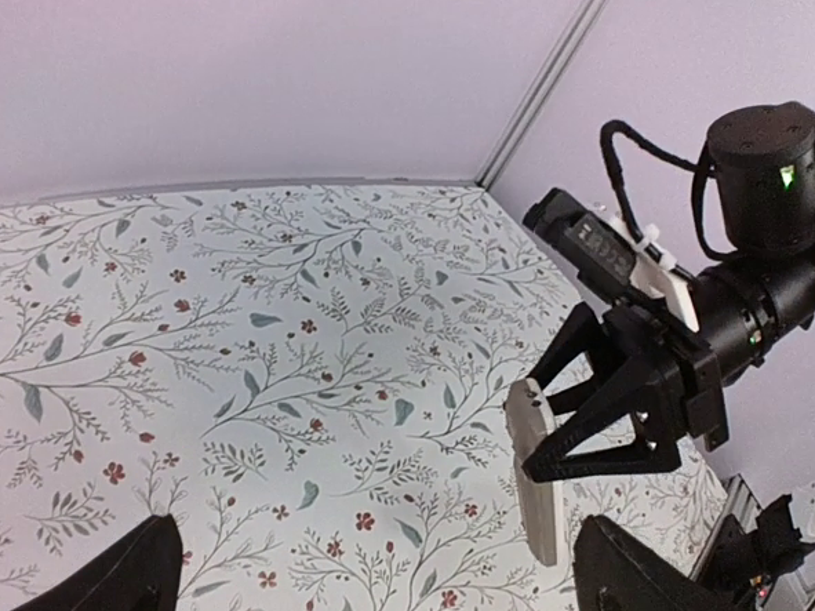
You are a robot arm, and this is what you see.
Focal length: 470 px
Q: how far is the floral cloth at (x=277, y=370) away from the gripper tips
[millimeters] Roughly is fine.
A: 338 millimetres
